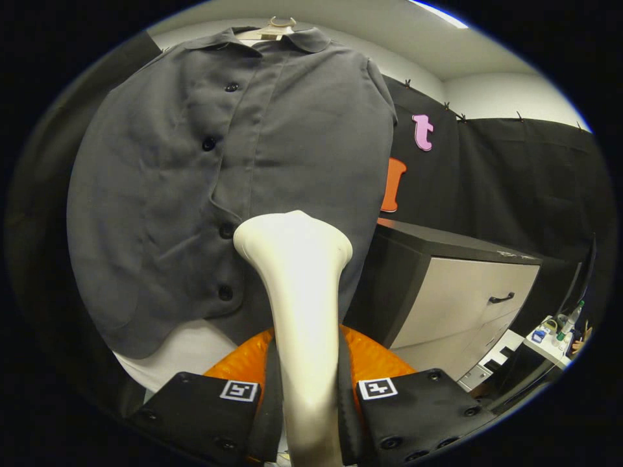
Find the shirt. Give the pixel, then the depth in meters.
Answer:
(227, 181), 0.215 meters

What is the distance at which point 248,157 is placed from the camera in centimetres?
21.8

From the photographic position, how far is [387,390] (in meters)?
0.055

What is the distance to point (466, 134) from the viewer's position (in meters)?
1.097

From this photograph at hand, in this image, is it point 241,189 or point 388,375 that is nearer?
point 388,375

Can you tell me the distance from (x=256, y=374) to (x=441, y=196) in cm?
141.9

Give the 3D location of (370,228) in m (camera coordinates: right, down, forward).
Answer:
(0.074, -0.007, 0.259)

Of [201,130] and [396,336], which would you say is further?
[396,336]

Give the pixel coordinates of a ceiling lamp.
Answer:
[438,13]

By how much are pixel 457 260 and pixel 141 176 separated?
0.407m

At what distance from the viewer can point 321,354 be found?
0.094m

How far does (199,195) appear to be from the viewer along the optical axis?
20.5cm

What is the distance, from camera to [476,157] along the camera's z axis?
105.8 cm

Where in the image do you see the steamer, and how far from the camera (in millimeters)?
[305, 311], 112 millimeters

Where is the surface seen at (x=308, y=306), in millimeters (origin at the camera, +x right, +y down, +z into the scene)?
(-2, 47, 114)

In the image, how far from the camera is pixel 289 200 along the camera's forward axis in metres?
0.234

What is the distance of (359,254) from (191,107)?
1.006 ft

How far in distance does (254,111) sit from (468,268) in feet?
1.236

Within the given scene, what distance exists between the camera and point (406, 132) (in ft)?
3.284
